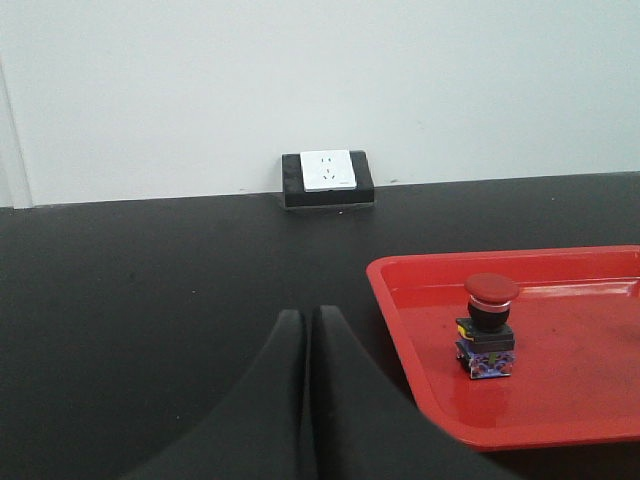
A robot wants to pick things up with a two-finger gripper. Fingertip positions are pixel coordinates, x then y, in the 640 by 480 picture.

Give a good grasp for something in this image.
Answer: [[444, 321], [534, 319]]

